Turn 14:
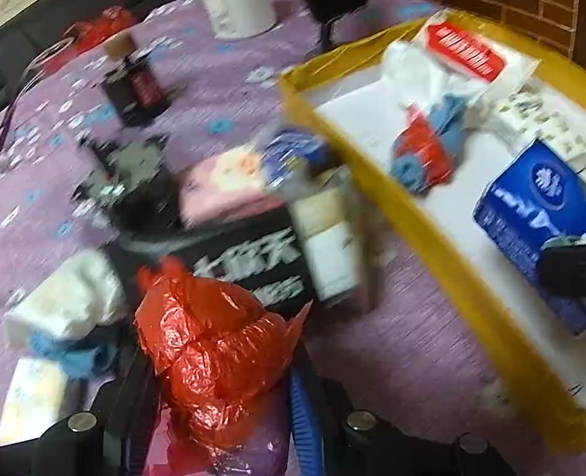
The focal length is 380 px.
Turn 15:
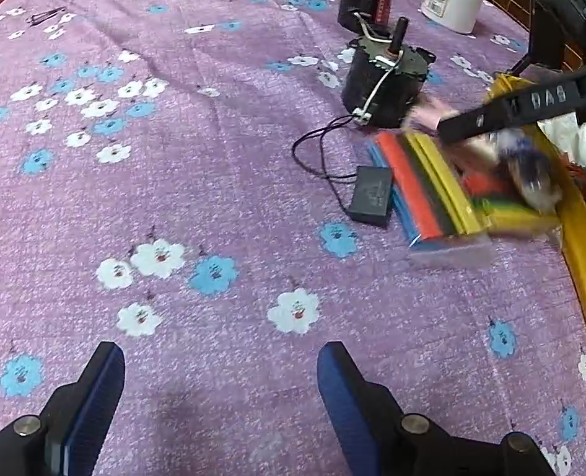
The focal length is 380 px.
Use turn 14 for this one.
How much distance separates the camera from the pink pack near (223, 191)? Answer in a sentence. Measured from the camera, the pink pack near (223, 191) is 9.4 in away.
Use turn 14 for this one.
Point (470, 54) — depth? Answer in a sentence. Along the camera's viewing axis, point (470, 54) is 11.0 in out.
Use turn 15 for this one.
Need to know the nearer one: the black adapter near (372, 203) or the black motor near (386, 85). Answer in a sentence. Looking at the black adapter near (372, 203) and the black motor near (386, 85), what sits nearer the lens is the black adapter.
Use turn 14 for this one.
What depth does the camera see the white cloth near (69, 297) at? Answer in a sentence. The range from the camera to the white cloth near (69, 297) is 6.4 in.
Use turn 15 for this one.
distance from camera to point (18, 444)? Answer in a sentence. From the lens, point (18, 444) is about 2.2 in away.
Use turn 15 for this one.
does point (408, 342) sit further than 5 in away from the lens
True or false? True
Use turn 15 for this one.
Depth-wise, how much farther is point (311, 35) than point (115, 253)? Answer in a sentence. The difference in camera distance, point (311, 35) minus point (115, 253), is 6.4 in.
